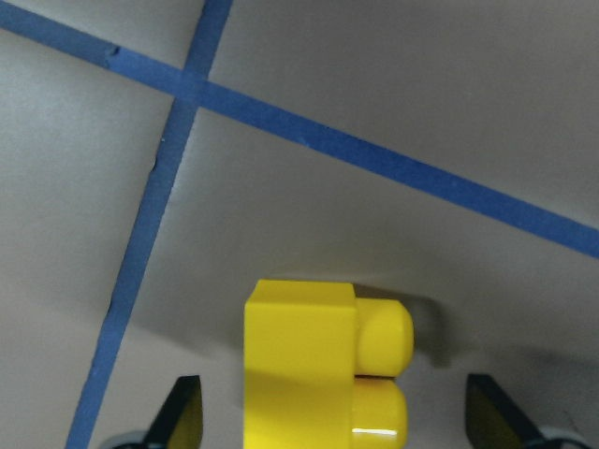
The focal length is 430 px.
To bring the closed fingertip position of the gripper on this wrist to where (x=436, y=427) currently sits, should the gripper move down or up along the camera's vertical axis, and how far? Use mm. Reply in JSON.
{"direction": "down", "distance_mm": 25}

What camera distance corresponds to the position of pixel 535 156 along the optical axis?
15.9cm

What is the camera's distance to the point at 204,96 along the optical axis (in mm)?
166

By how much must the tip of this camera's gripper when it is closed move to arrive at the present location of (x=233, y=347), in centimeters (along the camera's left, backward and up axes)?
(4.1, -1.9, 0.7)

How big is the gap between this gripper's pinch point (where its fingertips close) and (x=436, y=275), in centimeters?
5.6

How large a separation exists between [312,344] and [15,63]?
0.158 m

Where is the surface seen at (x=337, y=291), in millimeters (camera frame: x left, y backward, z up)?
(-13, -157, -24)

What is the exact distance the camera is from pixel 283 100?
0.536ft

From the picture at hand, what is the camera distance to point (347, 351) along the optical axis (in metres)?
0.142

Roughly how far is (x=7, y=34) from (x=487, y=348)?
22.5cm

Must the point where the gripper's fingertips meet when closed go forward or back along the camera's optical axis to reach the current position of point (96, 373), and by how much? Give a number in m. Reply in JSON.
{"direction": "forward", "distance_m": 0.025}

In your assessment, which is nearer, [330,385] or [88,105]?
[330,385]

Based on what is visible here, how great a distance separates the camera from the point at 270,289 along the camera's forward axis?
0.517 feet

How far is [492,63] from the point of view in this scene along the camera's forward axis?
156 mm

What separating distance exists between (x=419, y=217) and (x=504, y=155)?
0.123ft

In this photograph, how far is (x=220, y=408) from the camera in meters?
0.183

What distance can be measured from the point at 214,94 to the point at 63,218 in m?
0.081

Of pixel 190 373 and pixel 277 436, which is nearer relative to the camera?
pixel 277 436

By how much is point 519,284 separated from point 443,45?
0.094 m

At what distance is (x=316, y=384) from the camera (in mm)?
143

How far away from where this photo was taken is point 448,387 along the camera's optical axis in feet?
0.570

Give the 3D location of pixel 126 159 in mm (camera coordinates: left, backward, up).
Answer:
(69, -172, 26)

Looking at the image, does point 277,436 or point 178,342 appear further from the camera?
point 178,342

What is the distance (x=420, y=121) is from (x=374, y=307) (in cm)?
7.0

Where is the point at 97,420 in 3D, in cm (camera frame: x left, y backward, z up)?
(8.9, -18.8, -8.5)
